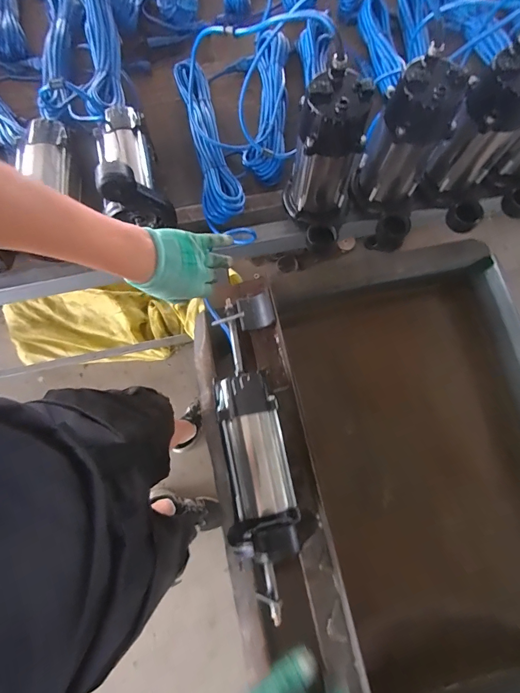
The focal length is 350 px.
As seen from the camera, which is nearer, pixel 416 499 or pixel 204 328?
pixel 204 328

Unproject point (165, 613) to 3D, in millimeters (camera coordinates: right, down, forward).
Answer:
(-325, 920, 1217)

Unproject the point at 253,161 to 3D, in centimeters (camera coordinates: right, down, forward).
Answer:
(-1.3, -34.3, 65.5)

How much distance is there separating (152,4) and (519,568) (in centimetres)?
130.7

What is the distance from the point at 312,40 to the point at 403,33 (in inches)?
9.17

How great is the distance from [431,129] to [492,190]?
257 mm

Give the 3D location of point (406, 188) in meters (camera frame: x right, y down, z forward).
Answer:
(0.254, -0.274, 0.615)

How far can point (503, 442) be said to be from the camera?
69.5 centimetres

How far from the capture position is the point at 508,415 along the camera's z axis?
2.322ft

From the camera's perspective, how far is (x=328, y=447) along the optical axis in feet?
2.684

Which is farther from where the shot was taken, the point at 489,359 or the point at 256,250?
the point at 489,359

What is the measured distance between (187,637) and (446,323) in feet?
4.179

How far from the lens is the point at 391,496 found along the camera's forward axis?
74.9cm

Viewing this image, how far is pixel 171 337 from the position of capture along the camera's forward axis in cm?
123.3

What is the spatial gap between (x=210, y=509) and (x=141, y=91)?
120.9 centimetres

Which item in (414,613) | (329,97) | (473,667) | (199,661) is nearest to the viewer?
(329,97)

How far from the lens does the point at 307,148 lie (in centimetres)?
49.3

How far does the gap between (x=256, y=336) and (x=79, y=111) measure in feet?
1.763

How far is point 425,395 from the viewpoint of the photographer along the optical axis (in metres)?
0.787

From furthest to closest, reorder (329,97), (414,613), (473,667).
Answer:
(414,613) → (473,667) → (329,97)

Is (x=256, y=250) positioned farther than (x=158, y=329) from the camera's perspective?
No

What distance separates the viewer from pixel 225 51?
0.750 meters

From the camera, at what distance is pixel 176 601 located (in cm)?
123.5
